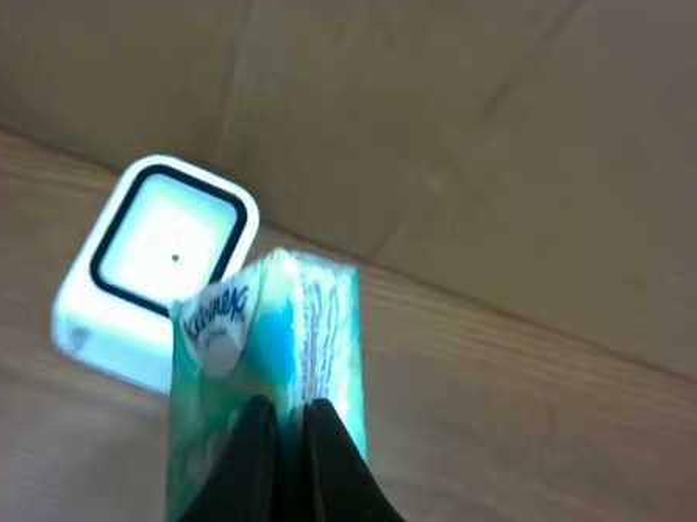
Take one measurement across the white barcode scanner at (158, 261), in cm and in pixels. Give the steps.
Actual size ≈ 14.4 cm
Endpoints: (100, 367), (208, 172)
Size in pixels = √((208 − 100)² + (367 − 172)²) = 223 px
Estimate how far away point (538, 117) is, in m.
0.278
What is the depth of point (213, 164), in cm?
37.8
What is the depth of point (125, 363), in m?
0.319
